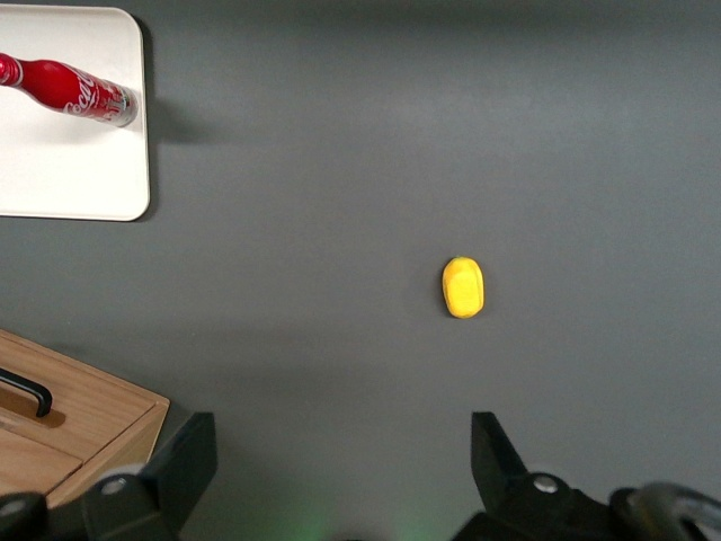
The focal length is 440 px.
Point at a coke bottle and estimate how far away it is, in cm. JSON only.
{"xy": [71, 92], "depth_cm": 45.6}
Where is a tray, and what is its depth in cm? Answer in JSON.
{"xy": [69, 169], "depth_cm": 58.2}
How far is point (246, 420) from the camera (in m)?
0.638
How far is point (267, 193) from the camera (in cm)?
57.8
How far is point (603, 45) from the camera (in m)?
0.528
